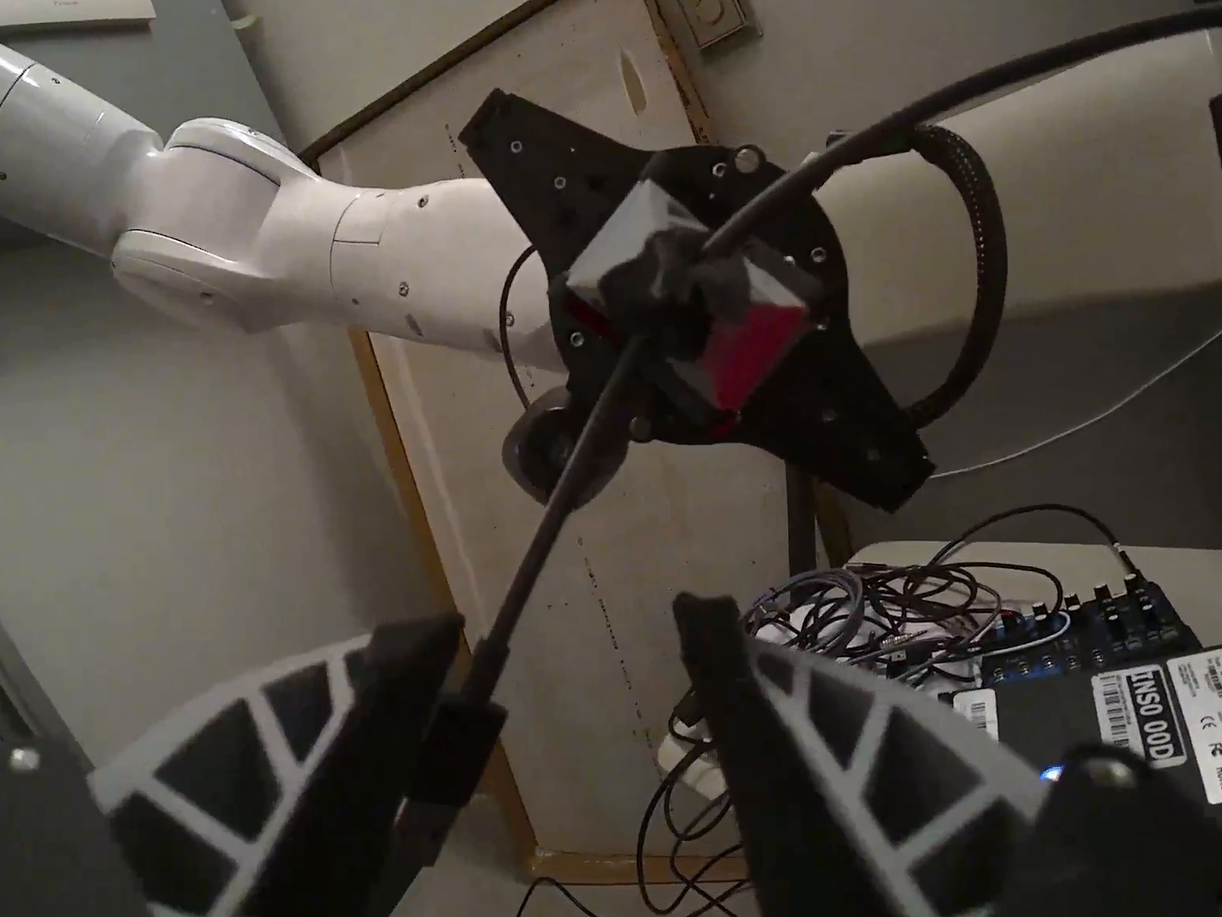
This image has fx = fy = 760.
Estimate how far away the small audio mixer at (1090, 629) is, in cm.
55.5
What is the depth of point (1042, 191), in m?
0.651
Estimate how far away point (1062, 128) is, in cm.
62.4
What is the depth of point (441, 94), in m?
1.090
